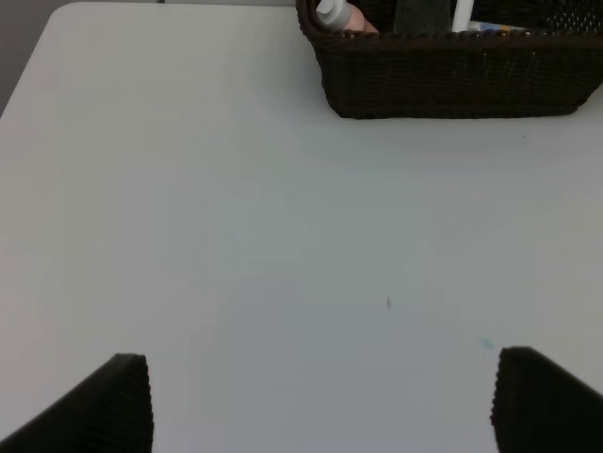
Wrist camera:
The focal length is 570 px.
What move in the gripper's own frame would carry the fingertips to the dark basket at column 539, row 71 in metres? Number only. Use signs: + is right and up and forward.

(0.180, 0.013, 0.359)

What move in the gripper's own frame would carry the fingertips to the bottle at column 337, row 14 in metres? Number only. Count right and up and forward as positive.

(0.021, 0.055, 0.344)

